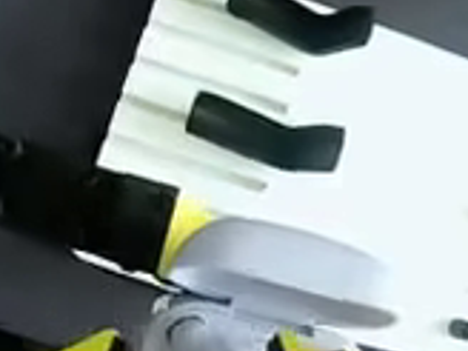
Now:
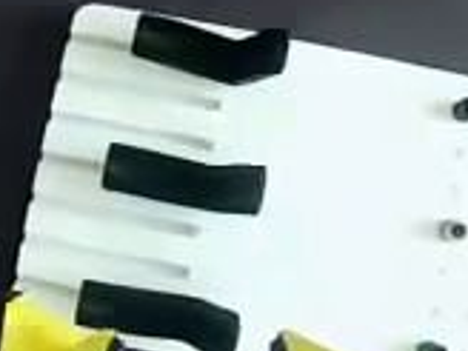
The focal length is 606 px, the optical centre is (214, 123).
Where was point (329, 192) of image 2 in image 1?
[388, 166]
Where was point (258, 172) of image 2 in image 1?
[337, 133]
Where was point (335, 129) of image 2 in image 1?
[399, 109]
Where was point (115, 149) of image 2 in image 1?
[203, 96]
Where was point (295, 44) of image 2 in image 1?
[375, 24]
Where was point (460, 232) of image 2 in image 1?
out of view
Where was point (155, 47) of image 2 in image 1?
[251, 6]
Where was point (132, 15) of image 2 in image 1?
out of view
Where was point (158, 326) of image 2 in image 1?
hidden
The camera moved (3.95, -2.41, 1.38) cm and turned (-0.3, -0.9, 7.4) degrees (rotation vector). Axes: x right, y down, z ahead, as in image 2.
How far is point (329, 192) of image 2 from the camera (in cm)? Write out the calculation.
Match in image 1: (388, 166)
Lens distortion: too large to triangulate
Depth by eye ≈ 27.7 cm
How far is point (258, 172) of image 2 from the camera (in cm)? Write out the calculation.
Match in image 1: (337, 133)
Lens distortion: small
With the camera's turn undone = (337, 133) rotated by (0.3, 0.9, -7.4) degrees = (347, 113)
Parallax in x = 347 - 258 = 89 px
Pixels from centre = 347 - 214 = 133 px
Depth = (focal length · move right - pixels from centre · move ahead) / parallax = (606 · 3.95 - 133 · 1.38) / 89 = (2393.7 - 183.54) / 89 = 2210.16 / 89 = 24.8 cm
